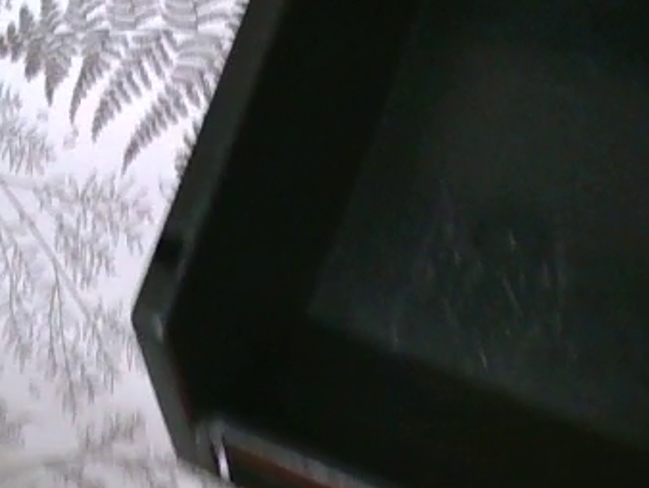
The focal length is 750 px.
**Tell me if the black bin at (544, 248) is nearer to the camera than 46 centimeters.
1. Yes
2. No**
1. Yes

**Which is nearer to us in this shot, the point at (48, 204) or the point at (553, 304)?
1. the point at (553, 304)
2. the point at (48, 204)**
1. the point at (553, 304)

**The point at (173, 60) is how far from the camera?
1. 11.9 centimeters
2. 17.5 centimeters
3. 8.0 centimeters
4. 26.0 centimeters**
4. 26.0 centimeters

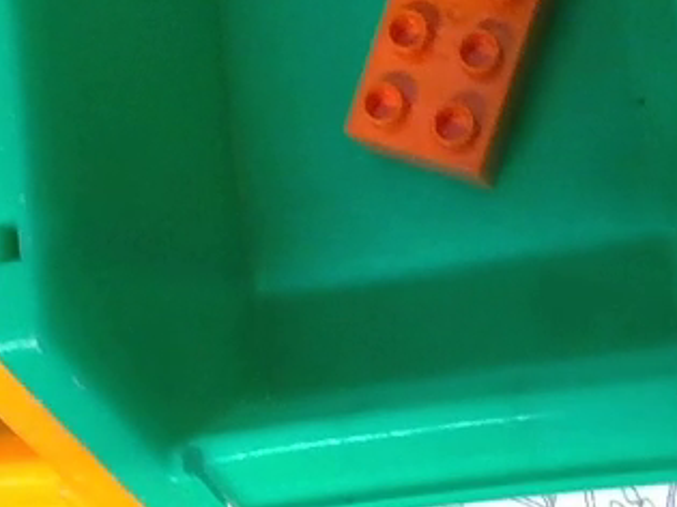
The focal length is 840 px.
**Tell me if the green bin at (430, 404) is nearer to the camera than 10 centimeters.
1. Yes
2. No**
2. No

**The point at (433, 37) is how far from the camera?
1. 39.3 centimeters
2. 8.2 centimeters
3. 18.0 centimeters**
3. 18.0 centimeters

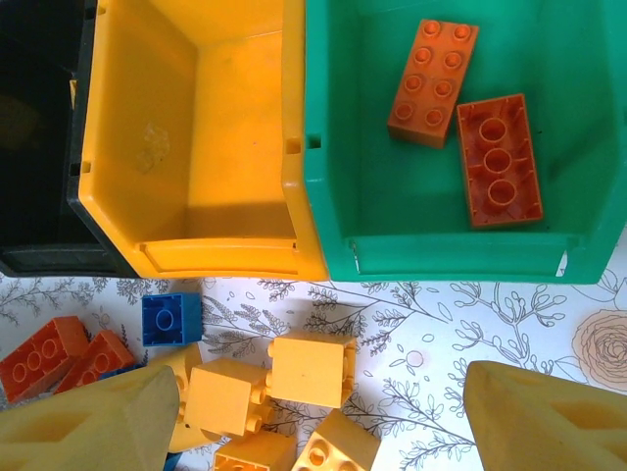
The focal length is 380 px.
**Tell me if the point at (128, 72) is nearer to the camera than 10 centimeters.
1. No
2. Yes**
1. No

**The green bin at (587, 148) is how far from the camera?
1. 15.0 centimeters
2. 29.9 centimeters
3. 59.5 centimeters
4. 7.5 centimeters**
1. 15.0 centimeters

